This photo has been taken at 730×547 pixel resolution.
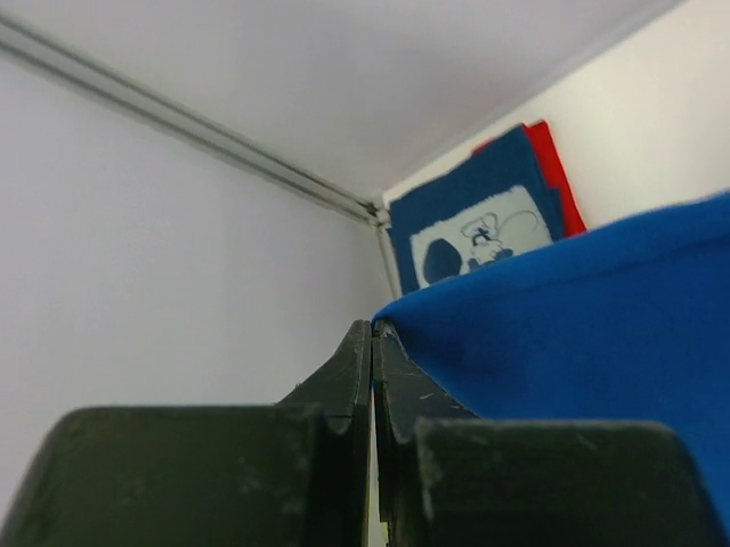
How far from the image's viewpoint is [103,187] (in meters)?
0.434

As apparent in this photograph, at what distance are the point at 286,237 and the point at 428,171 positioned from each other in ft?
0.836

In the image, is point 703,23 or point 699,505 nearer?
point 699,505

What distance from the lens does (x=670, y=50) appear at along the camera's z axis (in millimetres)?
519

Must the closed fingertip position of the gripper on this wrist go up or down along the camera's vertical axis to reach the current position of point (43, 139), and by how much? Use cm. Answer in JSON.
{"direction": "up", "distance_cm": 14.3}

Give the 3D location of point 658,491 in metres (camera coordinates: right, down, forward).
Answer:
(0.020, 0.015, 0.030)

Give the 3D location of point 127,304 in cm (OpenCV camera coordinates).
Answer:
(-22.3, 2.8, 40.4)

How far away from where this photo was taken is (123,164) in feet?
1.515

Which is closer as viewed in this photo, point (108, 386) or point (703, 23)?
point (108, 386)

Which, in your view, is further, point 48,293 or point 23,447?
point 48,293

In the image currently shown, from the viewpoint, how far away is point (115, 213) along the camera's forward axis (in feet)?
1.417

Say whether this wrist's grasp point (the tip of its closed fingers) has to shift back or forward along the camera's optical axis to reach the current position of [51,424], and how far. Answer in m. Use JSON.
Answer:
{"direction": "forward", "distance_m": 0.175}

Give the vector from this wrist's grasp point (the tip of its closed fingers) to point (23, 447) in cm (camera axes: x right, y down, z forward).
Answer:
(-24.2, 10.1, 15.7)

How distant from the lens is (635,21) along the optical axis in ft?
1.801

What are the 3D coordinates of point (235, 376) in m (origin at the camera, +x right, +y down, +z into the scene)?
(-0.141, 0.107, 0.463)

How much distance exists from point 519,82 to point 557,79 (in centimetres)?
5.0

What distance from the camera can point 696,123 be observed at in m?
0.484

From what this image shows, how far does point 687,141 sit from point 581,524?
0.589m

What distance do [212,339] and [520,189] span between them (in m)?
0.401

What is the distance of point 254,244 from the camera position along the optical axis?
565mm

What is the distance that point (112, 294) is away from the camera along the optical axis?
39.8 cm

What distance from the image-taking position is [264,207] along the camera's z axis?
0.607 m

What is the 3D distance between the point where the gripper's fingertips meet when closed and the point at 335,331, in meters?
0.474

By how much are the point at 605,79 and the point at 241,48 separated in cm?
44.6

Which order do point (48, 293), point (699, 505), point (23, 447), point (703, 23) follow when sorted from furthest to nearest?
point (703, 23) > point (48, 293) > point (23, 447) > point (699, 505)

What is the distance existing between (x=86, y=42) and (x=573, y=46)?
567 mm

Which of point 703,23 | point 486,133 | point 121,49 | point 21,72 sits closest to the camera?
point 21,72
